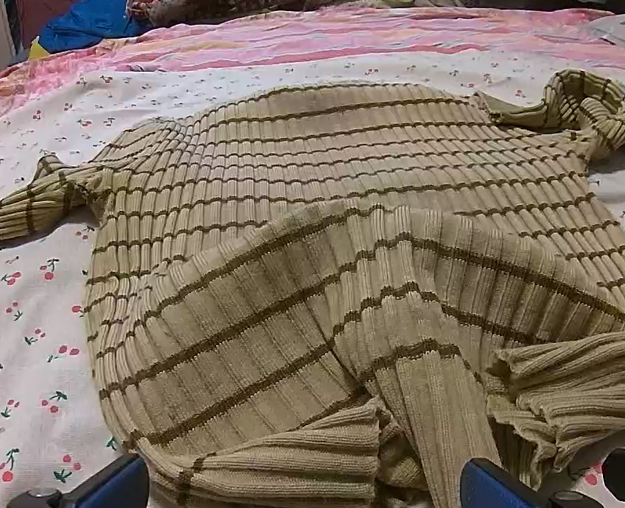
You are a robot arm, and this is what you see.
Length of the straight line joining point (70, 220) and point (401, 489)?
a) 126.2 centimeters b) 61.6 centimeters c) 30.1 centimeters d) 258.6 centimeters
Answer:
c) 30.1 centimeters
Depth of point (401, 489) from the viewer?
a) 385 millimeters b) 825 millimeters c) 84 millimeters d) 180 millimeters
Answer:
d) 180 millimeters
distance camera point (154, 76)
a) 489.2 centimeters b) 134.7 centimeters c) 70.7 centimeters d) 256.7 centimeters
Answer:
c) 70.7 centimeters
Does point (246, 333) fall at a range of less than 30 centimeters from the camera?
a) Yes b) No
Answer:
a) Yes
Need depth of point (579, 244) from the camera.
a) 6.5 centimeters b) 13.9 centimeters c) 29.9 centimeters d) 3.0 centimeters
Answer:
c) 29.9 centimeters
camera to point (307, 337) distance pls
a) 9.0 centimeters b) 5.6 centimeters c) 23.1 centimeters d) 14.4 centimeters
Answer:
c) 23.1 centimeters
